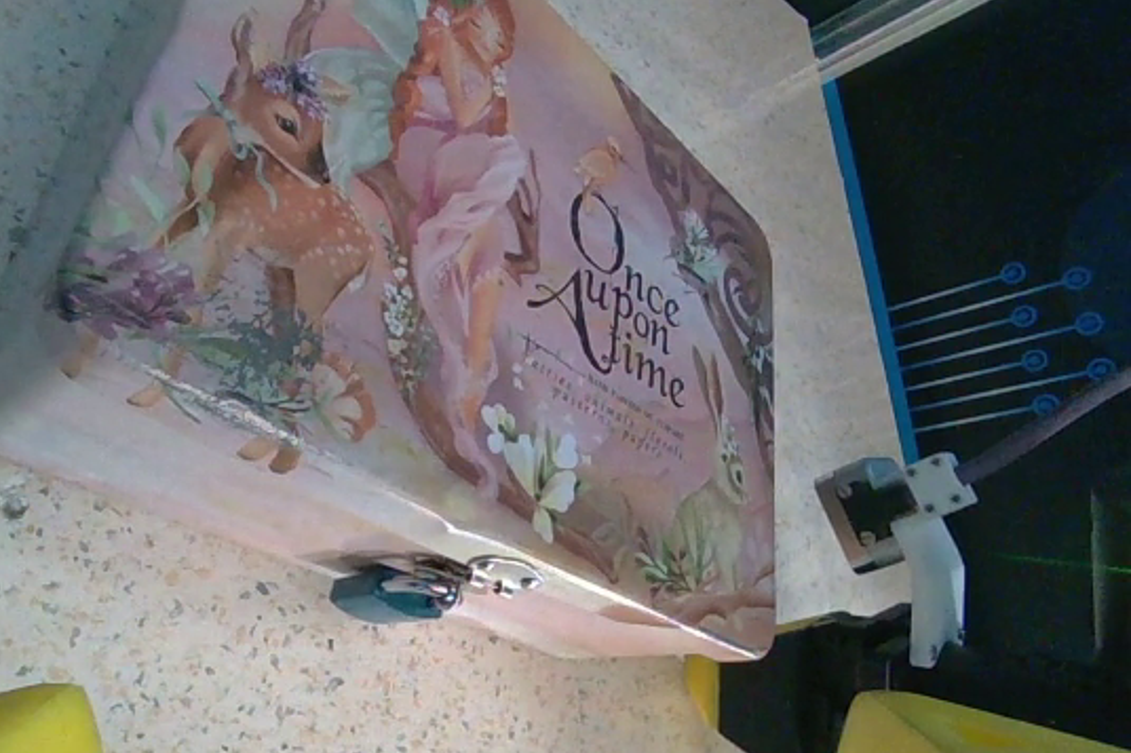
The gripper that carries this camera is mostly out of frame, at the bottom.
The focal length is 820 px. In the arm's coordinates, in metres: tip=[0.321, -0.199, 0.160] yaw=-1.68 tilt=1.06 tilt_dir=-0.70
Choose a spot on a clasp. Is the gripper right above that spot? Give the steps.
Clasp: pixel (494, 576)
Where the gripper would land: (31, 719)
Error right in the picture ≈ 0.082 m
Error up in the picture ≈ 0.035 m
Picture right, in the arm's axes = (cos(yaw), sin(yaw)) = (cos(-1.68), sin(-1.68)) = (-0.109, -0.994)
Picture up, in the arm's axes = (-sin(yaw), cos(yaw)) = (0.994, -0.109)
Move = error right * picture right + error up * picture up = 0.082 * (-0.109, -0.994) + 0.035 * (0.994, -0.109) = (0.026, -0.085) m
Target = tip + move = (0.321, -0.199) + (0.026, -0.085) = (0.347, -0.284) m
Distance to move = sqrt(0.026^2 + (-0.085)^2) = 0.089 m
Lined up (within 0.02 m)? 0.089 >= 0.02, so no
